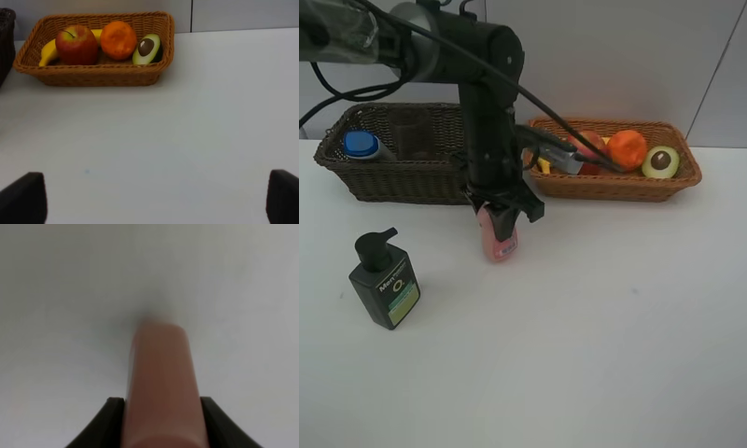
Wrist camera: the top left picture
A ruler laid along the light basket @ (98, 76) would read about 11.5 in.
The camera sees the light basket @ (98, 76) at a depth of 20.3 in.
